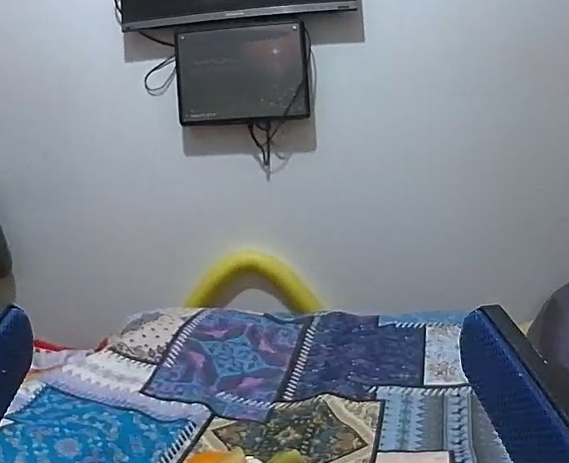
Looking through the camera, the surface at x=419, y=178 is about 1.56 meters away.
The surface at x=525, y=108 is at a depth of 1.48 meters.
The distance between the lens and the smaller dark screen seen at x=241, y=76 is 1.45 meters.
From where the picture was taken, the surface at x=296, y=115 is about 1.47 meters away.
